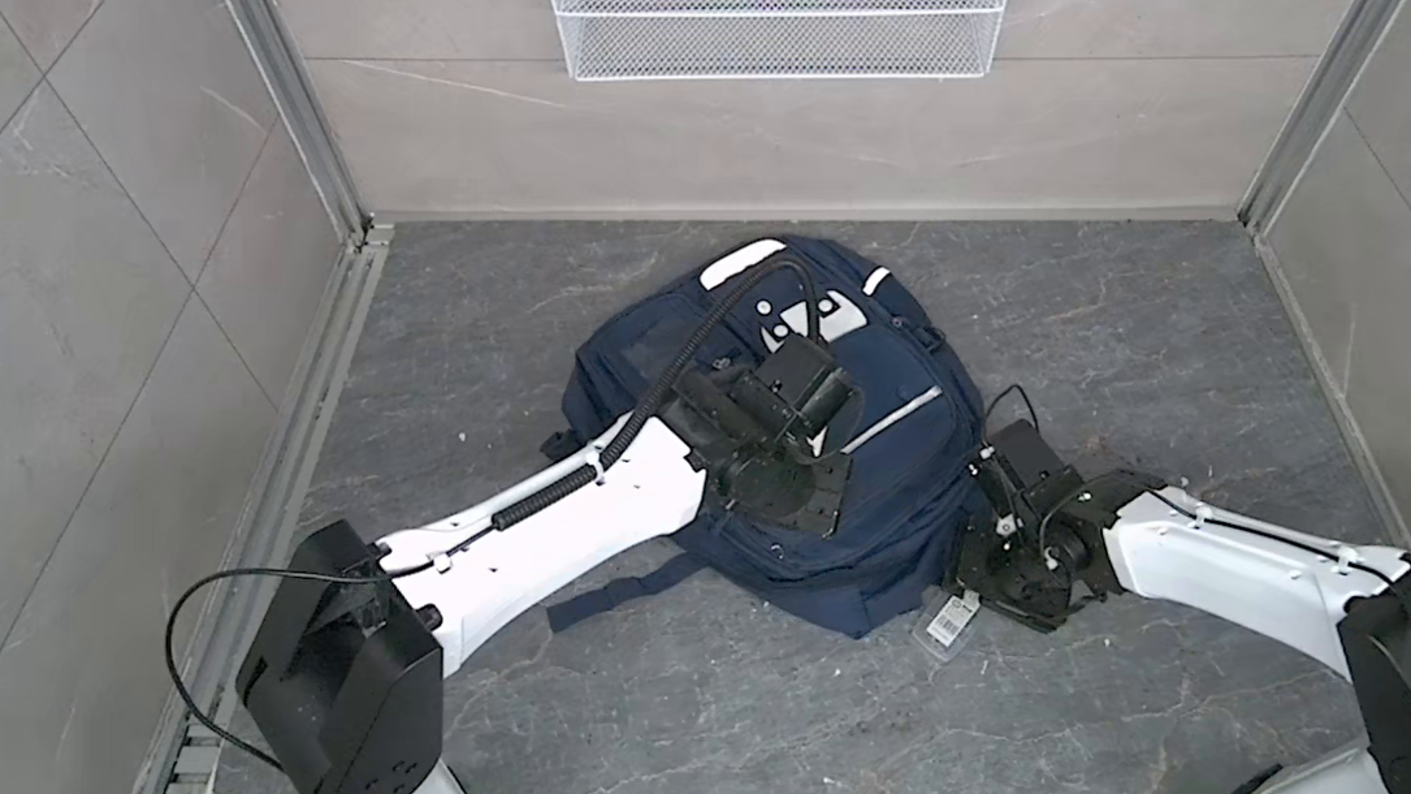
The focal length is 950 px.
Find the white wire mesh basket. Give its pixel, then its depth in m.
(626, 8), 0.956 m
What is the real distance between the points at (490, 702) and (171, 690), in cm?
42.4
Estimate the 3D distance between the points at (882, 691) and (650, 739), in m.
0.210
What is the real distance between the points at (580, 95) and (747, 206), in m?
0.261
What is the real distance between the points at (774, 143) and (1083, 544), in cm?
68.4
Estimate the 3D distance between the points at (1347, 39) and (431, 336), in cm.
109.3
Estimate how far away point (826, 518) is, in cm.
72.5
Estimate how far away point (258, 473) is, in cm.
105.5
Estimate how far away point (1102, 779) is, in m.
0.811
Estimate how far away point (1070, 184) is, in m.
1.230
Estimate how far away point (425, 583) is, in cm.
45.6
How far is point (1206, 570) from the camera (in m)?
0.574
